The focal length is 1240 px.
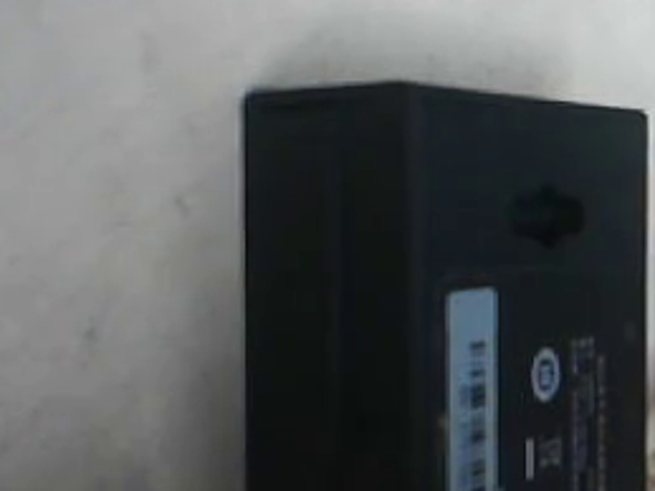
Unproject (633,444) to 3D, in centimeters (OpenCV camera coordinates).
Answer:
(3.9, 2.5, 15.5)

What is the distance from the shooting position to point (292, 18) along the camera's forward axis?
148 mm

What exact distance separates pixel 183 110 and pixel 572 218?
4.6cm

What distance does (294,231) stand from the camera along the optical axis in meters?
0.132

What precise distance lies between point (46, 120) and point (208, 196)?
22 millimetres

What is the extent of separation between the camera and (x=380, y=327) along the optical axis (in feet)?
0.402

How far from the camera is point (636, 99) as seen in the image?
212mm

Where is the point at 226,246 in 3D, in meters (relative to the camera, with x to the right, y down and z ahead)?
(-0.011, 0.000, 0.140)

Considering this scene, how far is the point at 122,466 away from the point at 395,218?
0.125 ft

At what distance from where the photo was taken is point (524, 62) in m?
0.186

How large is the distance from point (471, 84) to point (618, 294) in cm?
4.0

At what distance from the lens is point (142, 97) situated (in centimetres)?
13.1

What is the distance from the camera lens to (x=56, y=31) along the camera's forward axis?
12.3 cm

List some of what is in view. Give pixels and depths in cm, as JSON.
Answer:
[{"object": "black network box", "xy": [443, 335], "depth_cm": 12.3}]

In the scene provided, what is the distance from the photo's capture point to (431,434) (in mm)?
121

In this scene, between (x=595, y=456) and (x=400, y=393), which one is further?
(x=595, y=456)
